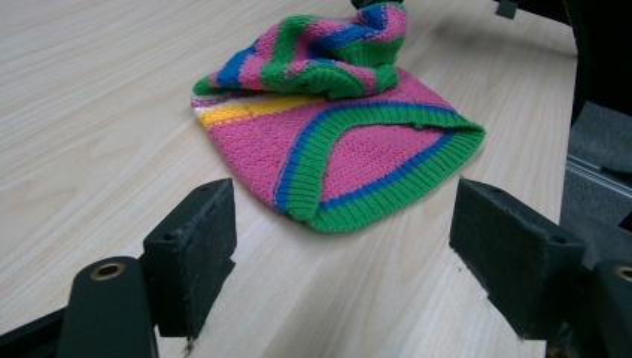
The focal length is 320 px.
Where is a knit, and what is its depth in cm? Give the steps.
Pixel: (315, 45)
Edge pixels: (214, 73), (399, 45)
Span in the image = √((399 - 214)² + (73 - 45)²) = 187 px
Actual span ≈ 12.9 cm
Distance = focal length × actual span / span in the image = 320 × 12.9 / 187 = 22.1 cm
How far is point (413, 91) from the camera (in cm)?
24.3
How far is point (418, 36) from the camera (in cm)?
31.5
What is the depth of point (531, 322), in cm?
7.1
